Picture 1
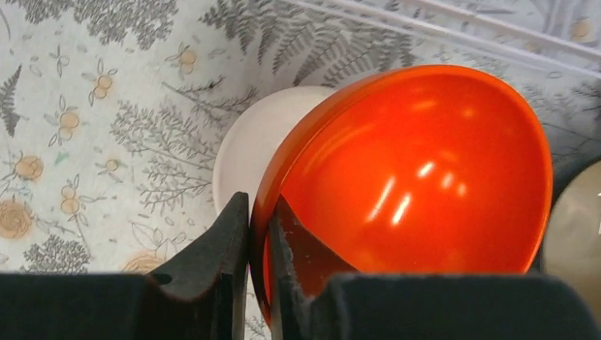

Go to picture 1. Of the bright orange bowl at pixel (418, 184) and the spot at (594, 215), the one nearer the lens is the bright orange bowl at pixel (418, 184).
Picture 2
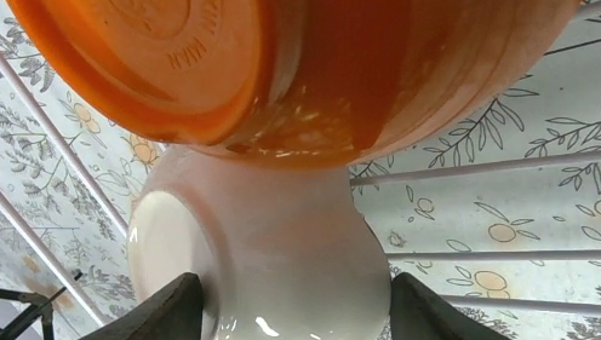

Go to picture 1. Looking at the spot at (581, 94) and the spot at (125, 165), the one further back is the spot at (581, 94).
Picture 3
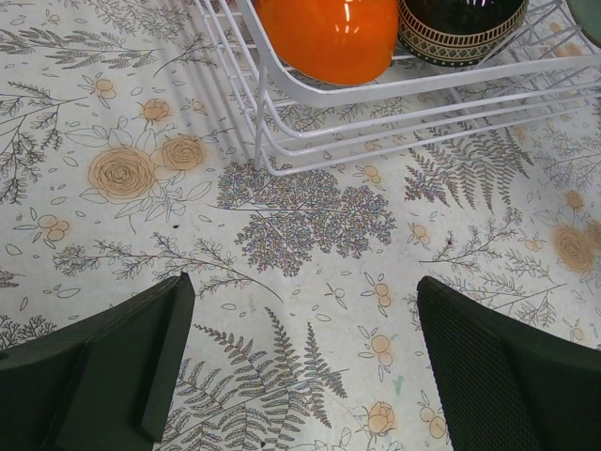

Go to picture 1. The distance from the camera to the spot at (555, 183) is 0.281 metres.
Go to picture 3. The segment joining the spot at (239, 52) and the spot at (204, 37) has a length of 0.030 metres.
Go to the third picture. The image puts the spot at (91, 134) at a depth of 0.265 metres.
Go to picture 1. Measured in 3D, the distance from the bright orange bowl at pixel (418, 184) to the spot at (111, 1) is 0.237 metres.
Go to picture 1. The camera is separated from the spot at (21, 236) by 0.282 metres.
